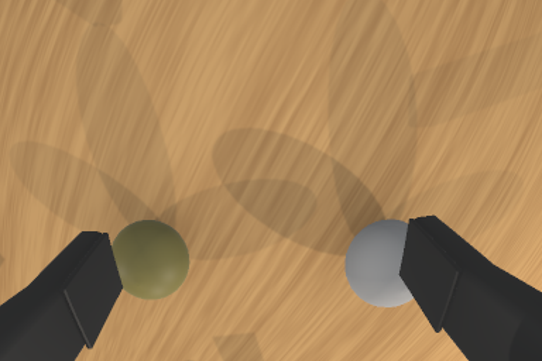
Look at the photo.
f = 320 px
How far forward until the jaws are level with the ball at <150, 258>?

28 millimetres

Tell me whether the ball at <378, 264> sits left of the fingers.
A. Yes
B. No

B

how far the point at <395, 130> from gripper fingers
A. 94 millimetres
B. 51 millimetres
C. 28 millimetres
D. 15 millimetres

A

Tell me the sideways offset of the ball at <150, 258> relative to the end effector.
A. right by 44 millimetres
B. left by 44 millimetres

B

